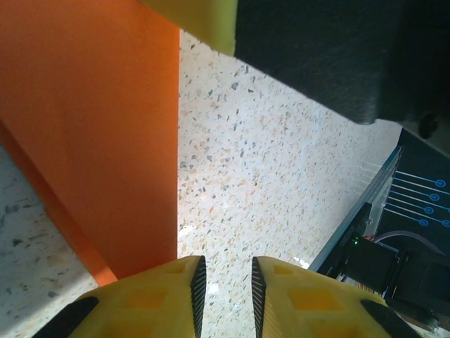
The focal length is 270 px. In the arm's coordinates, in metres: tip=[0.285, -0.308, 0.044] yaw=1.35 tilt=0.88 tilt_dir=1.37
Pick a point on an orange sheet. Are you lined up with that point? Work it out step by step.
Orange sheet: at (89, 67)
Where the gripper would land if lowered vertically: (177, 236)
Error right in the image ≈ -0.021 m
Error up in the image ≈ 0.065 m
Image right, in the arm's axes = (cos(yaw), sin(yaw)) = (cos(1.35), sin(1.35)) = (0.219, 0.976)
Image up, in the arm's axes = (-sin(yaw), cos(yaw)) = (-0.976, 0.219)
Move = error right × image right + error up × image up = -0.021 × (0.219, 0.976) + 0.065 × (-0.976, 0.219) = (-0.068, -0.006) m
Target = tip + move = (0.285, -0.308) + (-0.068, -0.006) = (0.217, -0.314) m
Length of the move = √((-0.068)² + (-0.006)²) = 0.068 m
Lined up (within 0.02 m)? 0.068 ≥ 0.02, so no
